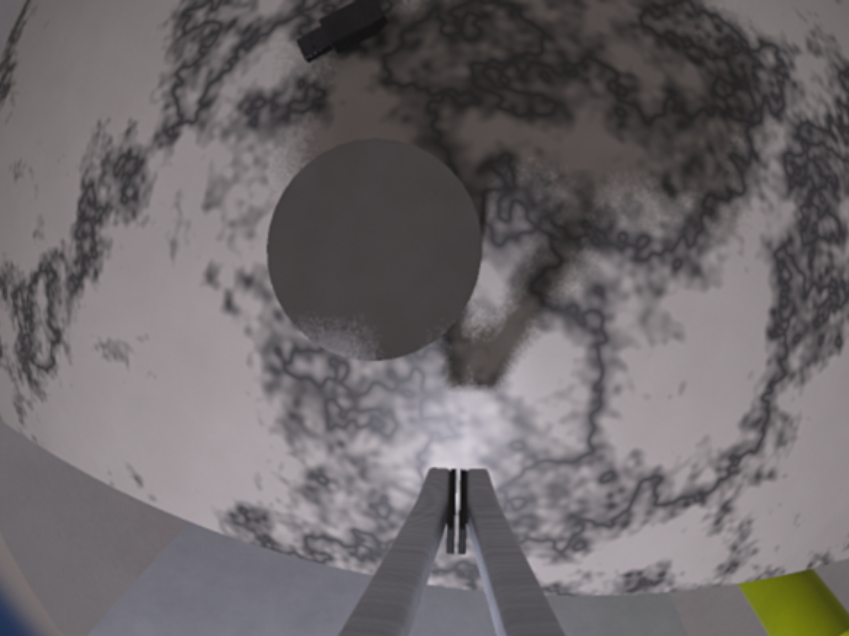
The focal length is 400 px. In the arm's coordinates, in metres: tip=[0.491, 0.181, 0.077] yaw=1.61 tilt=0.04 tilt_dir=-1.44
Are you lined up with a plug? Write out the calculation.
Plug: pixel (342, 29)
Going straight down, the gripper lands at: (463, 427)
Offset right in the image ≈ -0.049 m
Offset up in the image ≈ 0.160 m
Image right, in the arm's axes = (cos(yaw), sin(yaw)) = (cos(1.61), sin(1.61)) = (-0.039, 0.999)
Image up, in the arm's axes = (-sin(yaw), cos(yaw)) = (-0.999, -0.039)
Move = offset right · image right + offset up · image up = -0.049 · (-0.039, 0.999) + 0.160 · (-0.999, -0.039) = (-0.158, -0.055) m
Goal = tip + move = (0.491, 0.181) + (-0.158, -0.055) = (0.333, 0.126) m
Length of the move = √((-0.158)² + (-0.055)²) = 0.167 m
Lined up (within 0.02 m)? 0.167 ≥ 0.02, so no
